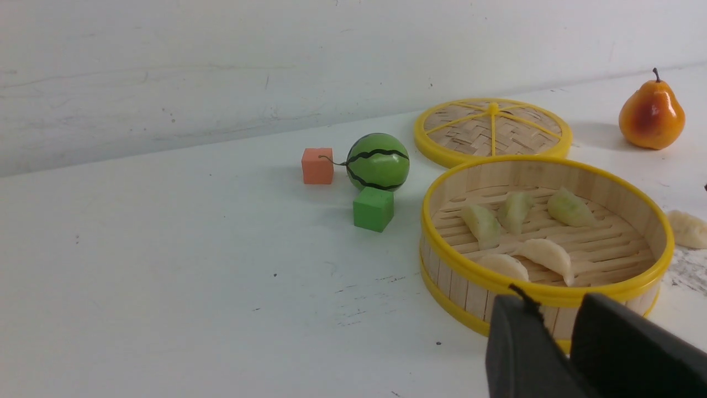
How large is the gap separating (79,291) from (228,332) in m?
0.17

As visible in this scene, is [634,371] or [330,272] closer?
[634,371]

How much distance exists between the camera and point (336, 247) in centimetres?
53.4

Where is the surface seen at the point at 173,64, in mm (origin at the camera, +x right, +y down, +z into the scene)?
(-254, -196, 697)

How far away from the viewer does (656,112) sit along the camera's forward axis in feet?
2.14

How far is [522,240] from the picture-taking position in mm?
485

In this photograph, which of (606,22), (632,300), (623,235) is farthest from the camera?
(606,22)

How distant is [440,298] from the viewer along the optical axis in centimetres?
44.8

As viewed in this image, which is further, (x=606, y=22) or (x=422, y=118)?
(x=606, y=22)

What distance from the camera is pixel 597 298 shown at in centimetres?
11.1

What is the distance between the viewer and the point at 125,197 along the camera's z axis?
640mm

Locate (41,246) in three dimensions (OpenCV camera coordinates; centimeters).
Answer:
(-35.1, 4.6, 55.8)

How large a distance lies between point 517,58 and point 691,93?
0.987ft

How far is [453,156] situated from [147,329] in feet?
1.35

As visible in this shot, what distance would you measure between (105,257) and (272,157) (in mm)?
262

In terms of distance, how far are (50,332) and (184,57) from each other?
405 mm

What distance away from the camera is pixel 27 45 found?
63.3cm

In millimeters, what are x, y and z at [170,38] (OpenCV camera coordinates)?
(-251, -224, 678)

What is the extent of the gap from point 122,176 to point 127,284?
0.24m

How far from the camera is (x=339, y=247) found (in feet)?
1.75

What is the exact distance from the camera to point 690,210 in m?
0.57

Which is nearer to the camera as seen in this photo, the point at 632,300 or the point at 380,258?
the point at 632,300

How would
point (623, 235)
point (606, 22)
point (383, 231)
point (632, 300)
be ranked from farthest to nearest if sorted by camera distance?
point (606, 22)
point (383, 231)
point (623, 235)
point (632, 300)
